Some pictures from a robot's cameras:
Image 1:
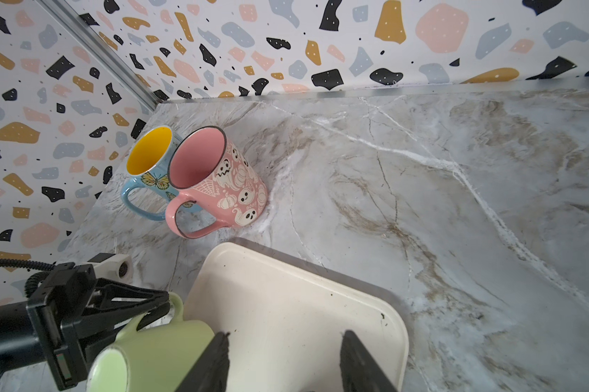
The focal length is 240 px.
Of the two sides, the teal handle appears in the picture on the left.
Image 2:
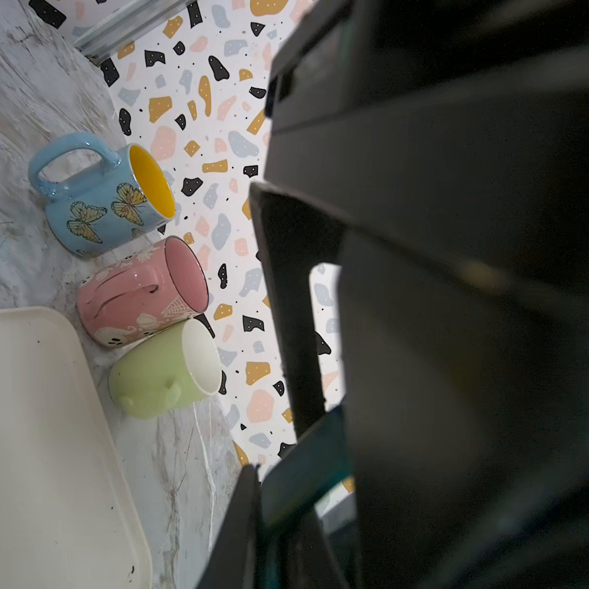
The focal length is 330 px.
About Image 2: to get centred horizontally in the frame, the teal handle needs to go right.
